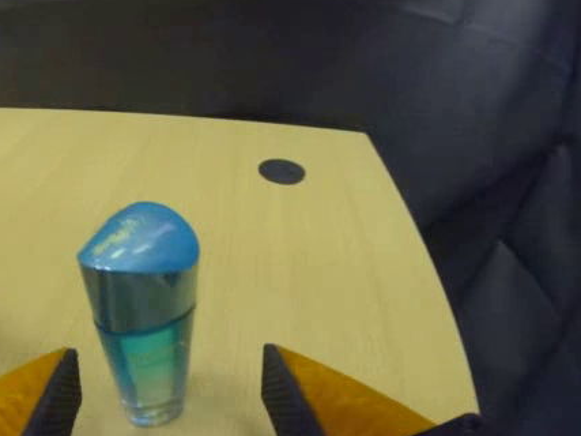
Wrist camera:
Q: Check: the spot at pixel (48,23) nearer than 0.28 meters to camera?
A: no
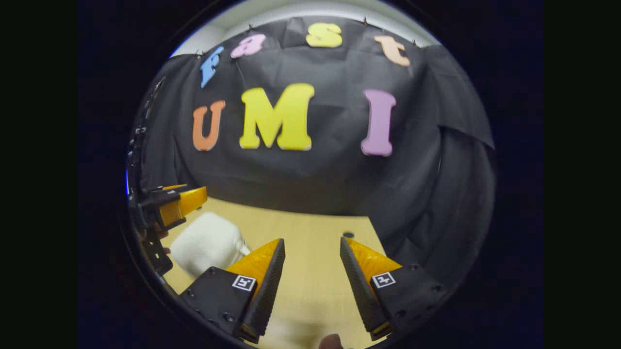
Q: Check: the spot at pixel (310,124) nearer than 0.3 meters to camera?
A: no
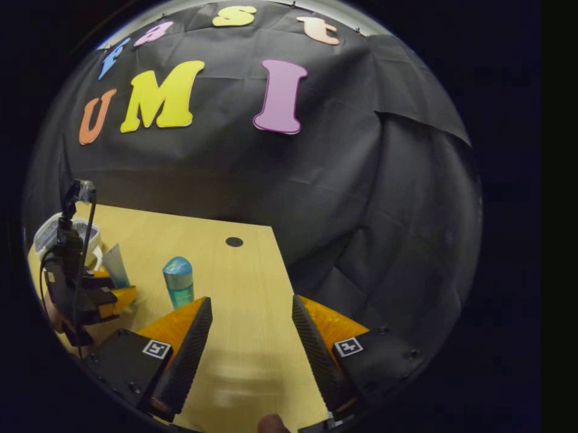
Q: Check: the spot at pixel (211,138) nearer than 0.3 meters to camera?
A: no
